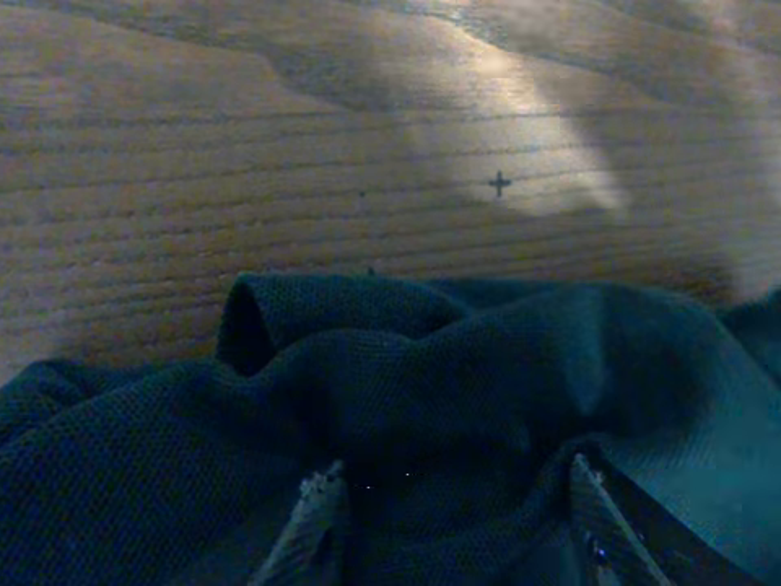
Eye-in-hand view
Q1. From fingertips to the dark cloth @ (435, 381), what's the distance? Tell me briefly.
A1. approx 1.9 centimeters

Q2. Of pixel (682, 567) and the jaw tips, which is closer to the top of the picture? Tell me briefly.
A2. The jaw tips are nearer the top of the picture than pixel (682, 567).

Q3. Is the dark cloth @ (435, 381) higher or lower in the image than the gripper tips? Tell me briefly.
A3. The dark cloth @ (435, 381) is higher in the image.

